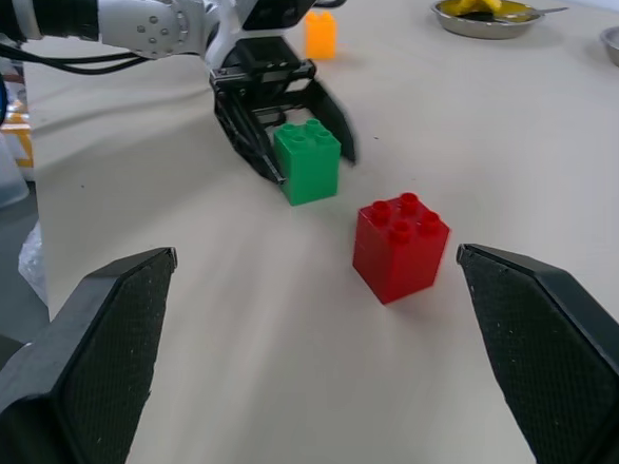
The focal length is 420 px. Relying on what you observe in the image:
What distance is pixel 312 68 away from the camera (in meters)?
0.292

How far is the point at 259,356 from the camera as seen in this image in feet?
0.601

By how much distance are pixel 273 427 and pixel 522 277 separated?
0.118 m

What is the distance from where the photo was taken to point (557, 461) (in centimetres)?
6.9

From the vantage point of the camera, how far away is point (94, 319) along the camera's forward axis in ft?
0.212

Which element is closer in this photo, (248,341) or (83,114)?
(248,341)

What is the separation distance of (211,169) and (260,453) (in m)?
0.192

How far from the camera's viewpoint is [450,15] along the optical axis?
57.1cm

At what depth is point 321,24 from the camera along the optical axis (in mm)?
435

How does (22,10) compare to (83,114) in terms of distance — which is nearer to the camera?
(22,10)

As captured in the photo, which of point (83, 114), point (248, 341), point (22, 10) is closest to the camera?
point (248, 341)

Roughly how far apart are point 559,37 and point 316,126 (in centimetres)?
44.6

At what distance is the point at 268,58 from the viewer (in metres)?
0.273

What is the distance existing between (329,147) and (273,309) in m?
0.102

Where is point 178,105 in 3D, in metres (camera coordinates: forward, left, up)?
(0.364, 0.116, 0.112)

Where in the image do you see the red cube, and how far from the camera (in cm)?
(398, 246), 18.5 cm

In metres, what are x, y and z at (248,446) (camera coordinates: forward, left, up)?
(0.155, 0.023, -0.080)

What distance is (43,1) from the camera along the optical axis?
0.874 feet
